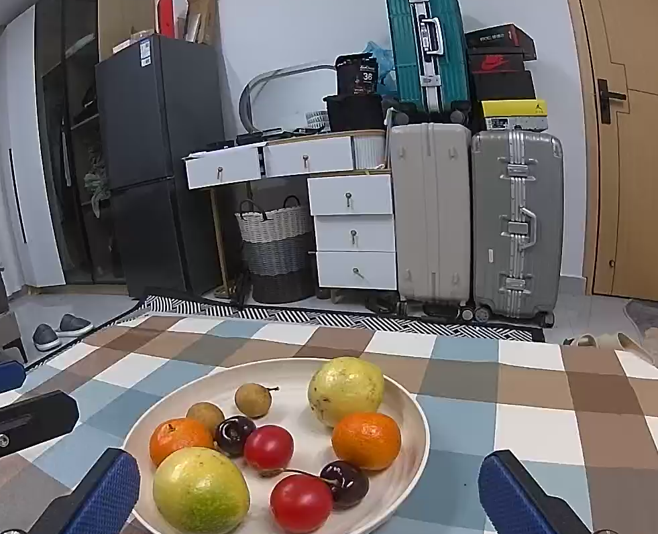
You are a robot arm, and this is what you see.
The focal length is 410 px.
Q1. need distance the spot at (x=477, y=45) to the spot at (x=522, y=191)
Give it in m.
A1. 0.87 metres.

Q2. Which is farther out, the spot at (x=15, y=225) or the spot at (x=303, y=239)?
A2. The spot at (x=15, y=225).

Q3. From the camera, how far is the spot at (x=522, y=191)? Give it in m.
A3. 1.48 metres.

